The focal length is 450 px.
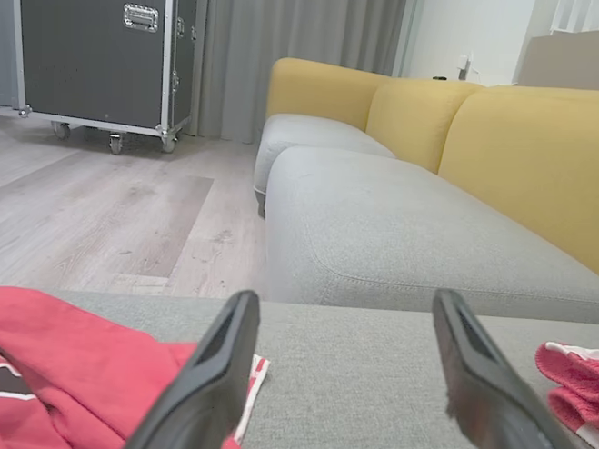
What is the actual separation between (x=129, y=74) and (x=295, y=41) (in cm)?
147.9

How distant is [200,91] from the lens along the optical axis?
352.1 centimetres

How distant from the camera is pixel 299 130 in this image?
2014mm

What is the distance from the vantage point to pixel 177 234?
1.543 metres

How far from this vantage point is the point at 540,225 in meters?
1.000

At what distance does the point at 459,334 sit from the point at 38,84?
2.751 meters

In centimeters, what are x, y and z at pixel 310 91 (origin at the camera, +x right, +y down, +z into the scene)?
(7.4, -79.5, 275.8)

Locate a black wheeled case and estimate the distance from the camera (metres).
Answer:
(97,22), 2.321 metres

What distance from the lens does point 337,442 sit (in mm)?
239

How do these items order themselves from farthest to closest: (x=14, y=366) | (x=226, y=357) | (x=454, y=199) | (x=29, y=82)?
1. (x=29, y=82)
2. (x=454, y=199)
3. (x=14, y=366)
4. (x=226, y=357)

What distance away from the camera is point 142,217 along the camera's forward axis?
166.5cm

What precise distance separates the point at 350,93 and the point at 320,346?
2576 millimetres

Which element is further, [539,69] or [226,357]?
[539,69]

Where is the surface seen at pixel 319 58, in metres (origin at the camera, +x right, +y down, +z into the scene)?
(0.163, -1.260, 3.515)

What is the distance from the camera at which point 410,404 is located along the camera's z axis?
0.276m

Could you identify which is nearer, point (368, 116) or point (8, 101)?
point (368, 116)

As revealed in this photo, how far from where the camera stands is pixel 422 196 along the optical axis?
98.7 cm

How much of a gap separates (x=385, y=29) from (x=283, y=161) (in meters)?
2.579
